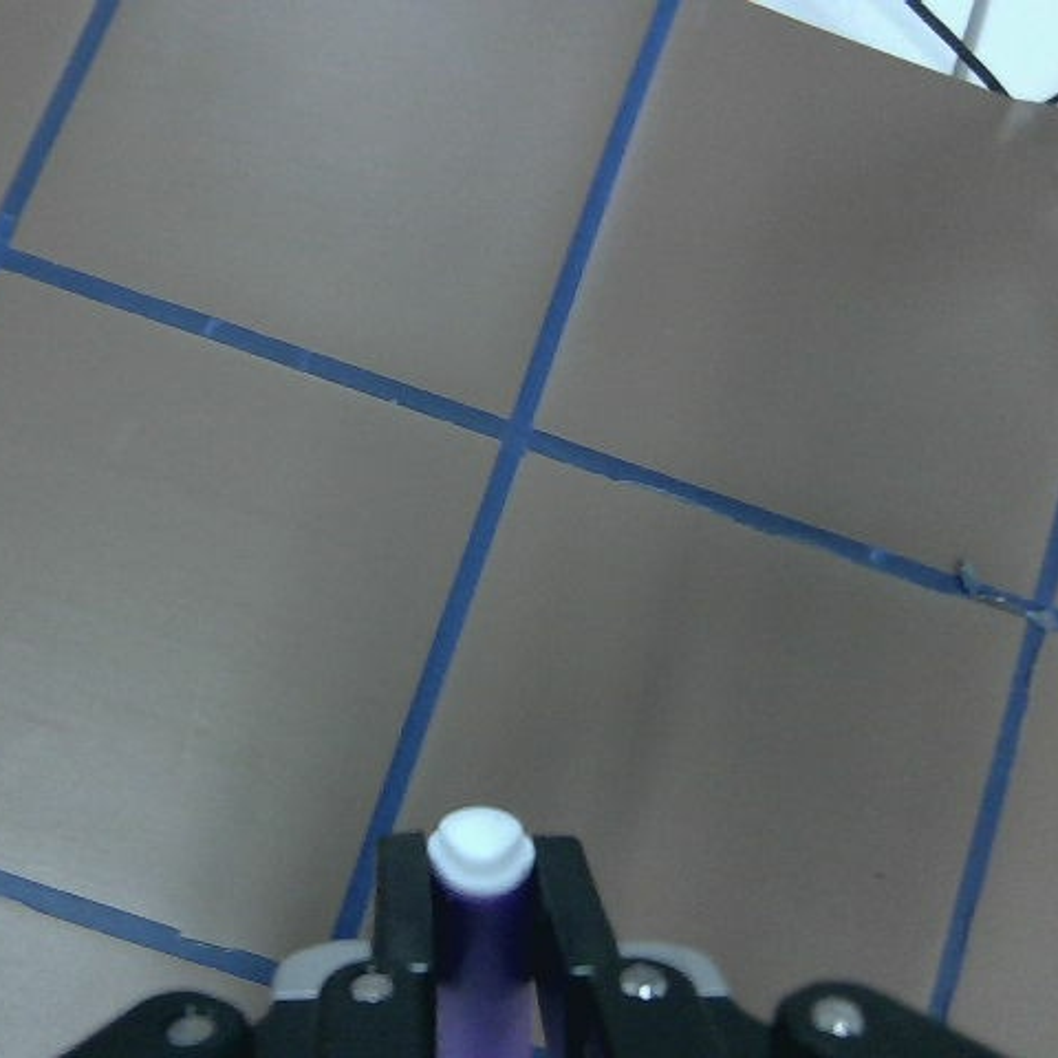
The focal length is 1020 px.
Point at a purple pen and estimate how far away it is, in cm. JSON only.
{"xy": [477, 849], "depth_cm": 14.5}
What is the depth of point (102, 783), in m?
0.409
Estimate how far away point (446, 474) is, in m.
0.439
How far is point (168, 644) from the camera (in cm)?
41.9
